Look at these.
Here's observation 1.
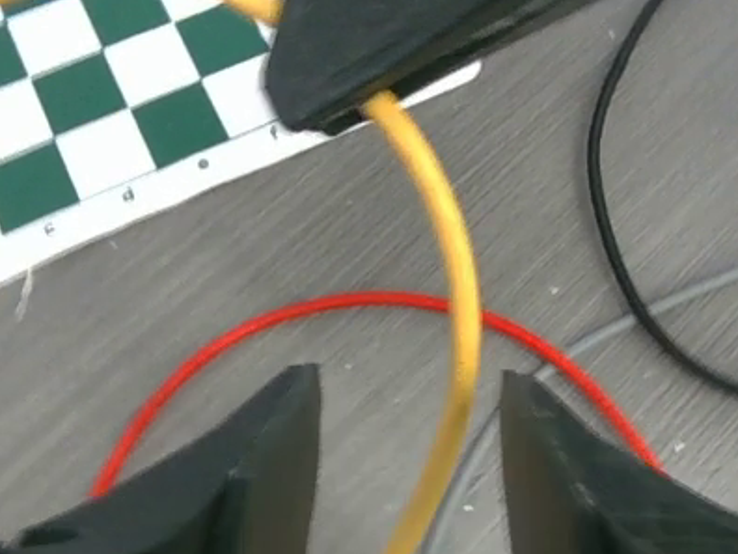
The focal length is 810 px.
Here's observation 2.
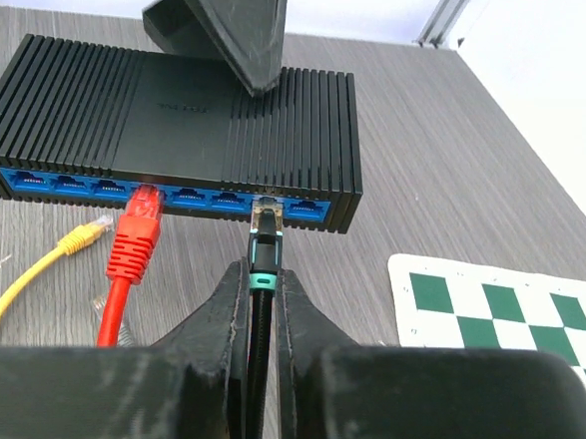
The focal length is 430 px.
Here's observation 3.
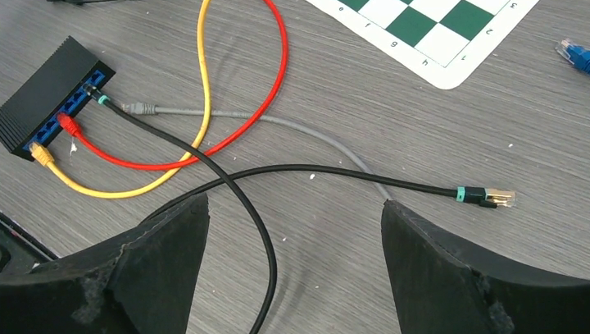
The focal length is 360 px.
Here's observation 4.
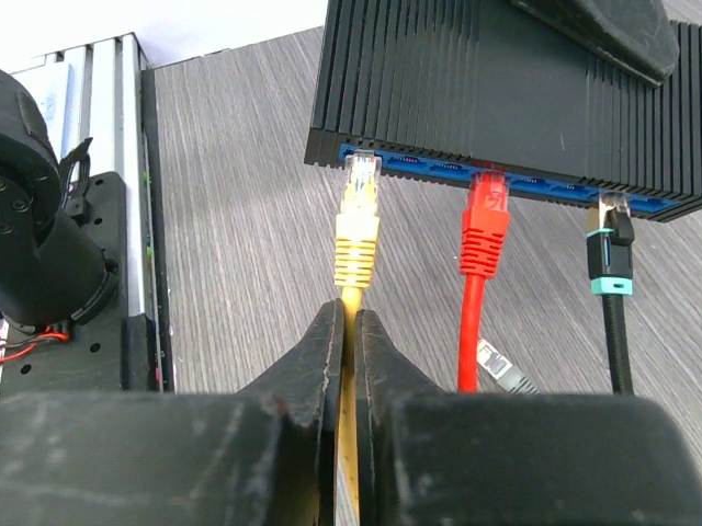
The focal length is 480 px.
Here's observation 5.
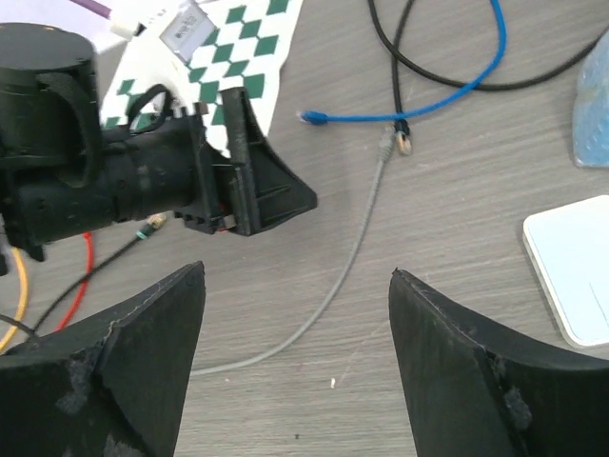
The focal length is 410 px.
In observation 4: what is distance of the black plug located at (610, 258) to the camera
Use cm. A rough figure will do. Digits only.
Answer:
16
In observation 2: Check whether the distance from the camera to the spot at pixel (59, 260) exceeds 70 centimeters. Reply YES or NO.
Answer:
NO
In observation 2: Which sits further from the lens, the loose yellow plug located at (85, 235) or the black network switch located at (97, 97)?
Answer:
loose yellow plug
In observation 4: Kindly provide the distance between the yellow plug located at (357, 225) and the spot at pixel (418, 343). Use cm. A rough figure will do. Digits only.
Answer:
14
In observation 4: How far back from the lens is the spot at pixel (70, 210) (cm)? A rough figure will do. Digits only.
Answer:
33
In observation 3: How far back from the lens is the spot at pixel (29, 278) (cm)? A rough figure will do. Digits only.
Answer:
6
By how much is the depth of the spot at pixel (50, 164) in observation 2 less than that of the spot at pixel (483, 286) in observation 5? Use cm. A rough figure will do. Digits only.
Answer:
20
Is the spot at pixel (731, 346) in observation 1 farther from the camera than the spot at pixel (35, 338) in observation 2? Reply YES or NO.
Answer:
YES
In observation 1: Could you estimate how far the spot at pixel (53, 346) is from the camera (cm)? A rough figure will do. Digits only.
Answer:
36
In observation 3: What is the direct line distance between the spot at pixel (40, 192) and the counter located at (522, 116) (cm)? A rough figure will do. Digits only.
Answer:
49
